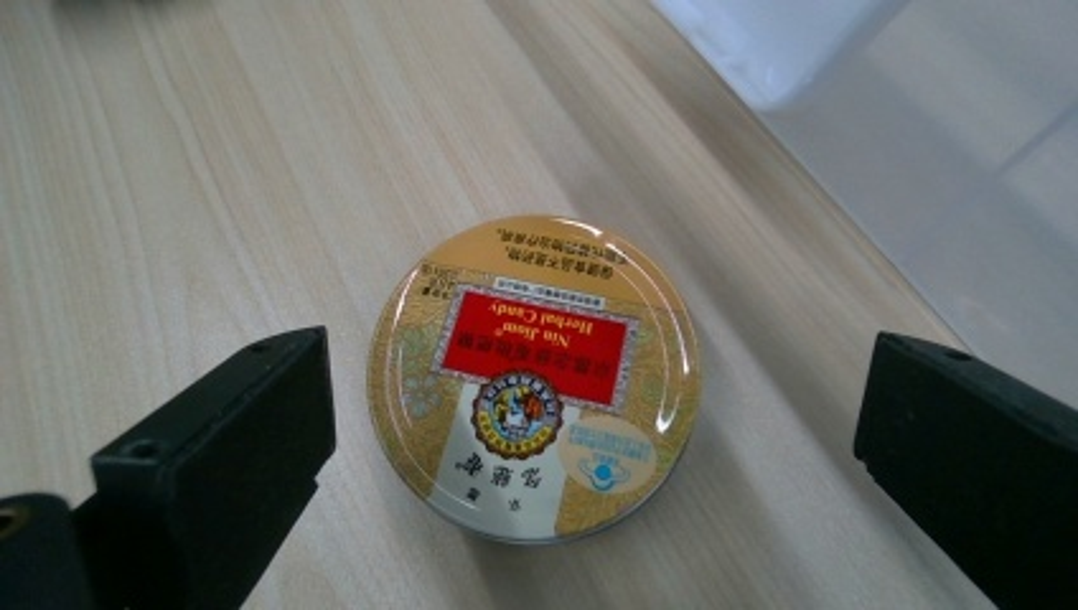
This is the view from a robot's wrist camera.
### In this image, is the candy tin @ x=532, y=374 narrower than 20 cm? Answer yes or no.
Yes.

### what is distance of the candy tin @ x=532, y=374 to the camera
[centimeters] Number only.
11.5

